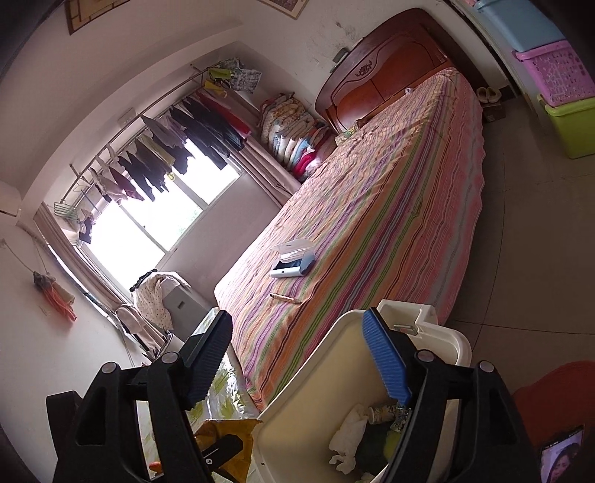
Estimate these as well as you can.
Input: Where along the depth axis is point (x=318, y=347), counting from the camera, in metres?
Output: Depth: 0.255m.
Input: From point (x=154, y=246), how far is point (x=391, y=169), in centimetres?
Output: They're about 280.2cm apart.
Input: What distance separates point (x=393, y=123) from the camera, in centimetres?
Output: About 90.4cm from the camera.
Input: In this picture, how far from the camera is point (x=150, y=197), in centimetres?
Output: I'd say 214.8cm.
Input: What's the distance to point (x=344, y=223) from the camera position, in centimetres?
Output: 49.4cm from the camera.
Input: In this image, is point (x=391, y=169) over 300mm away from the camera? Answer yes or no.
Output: Yes.
